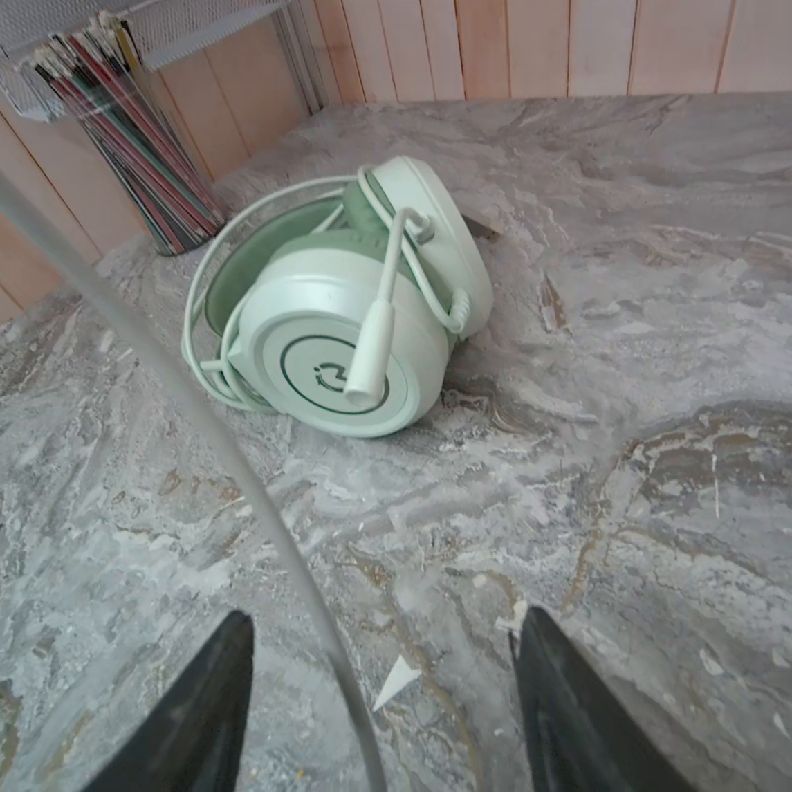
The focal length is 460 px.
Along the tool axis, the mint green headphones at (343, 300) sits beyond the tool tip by 11.3 centimetres.
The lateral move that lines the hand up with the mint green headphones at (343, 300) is 1.3 centimetres left.
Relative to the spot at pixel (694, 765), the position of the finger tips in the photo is higher.
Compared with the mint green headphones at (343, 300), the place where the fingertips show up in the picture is lower.
